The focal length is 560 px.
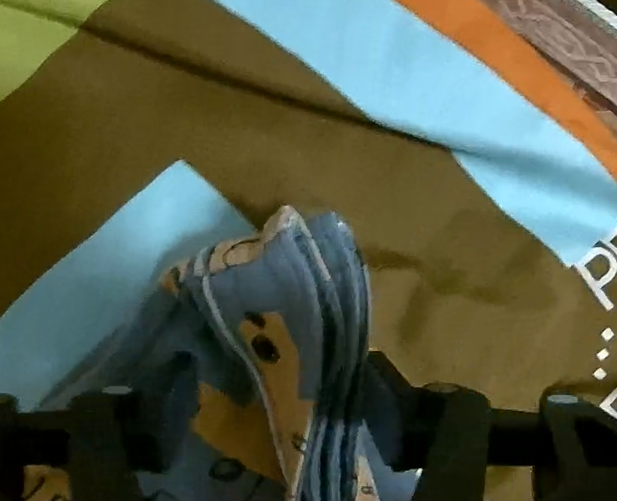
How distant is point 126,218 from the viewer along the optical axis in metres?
0.186

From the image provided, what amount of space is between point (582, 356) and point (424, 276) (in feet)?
0.239

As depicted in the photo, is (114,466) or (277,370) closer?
(114,466)

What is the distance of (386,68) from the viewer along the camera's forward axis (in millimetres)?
186

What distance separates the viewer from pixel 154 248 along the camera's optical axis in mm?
186

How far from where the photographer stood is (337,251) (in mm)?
141

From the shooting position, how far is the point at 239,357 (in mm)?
158

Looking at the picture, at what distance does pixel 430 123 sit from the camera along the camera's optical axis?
7.35 inches

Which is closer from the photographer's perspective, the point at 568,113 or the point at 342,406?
the point at 342,406

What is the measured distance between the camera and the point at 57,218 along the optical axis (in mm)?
183

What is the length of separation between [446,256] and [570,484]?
0.450 feet

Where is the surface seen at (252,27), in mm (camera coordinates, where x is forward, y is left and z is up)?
(187, 19, 80)

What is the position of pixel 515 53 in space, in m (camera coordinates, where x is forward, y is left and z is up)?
(0.188, -0.078, 0.072)

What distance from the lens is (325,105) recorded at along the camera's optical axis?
7.32 inches

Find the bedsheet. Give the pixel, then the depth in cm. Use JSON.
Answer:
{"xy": [119, 70], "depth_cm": 19.5}

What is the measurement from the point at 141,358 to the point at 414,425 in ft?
0.333

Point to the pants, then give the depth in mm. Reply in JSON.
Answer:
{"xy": [270, 311], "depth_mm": 145}

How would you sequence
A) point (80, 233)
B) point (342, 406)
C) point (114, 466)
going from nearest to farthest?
point (114, 466)
point (342, 406)
point (80, 233)

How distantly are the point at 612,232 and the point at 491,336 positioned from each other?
6.6 cm
